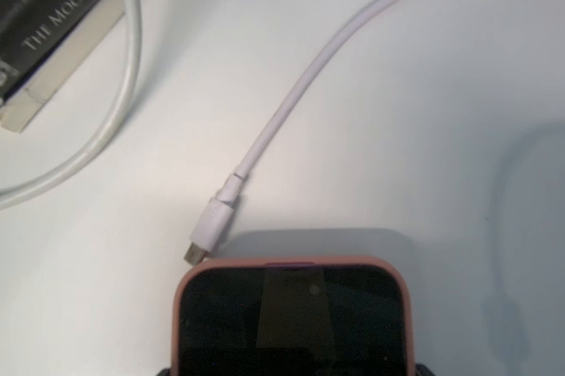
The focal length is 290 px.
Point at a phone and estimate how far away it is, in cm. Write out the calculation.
Location: (294, 367)
Edge pixels: (171, 358), (413, 358)
Size in the image = 413 - 171 = 242 px
True size ~ 6.9 cm
Distance from the camera = focal length * true size / size in the image = 290 * 6.9 / 242 = 8.3 cm
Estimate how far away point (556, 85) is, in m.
0.113
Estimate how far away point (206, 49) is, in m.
0.118
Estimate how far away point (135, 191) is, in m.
0.111
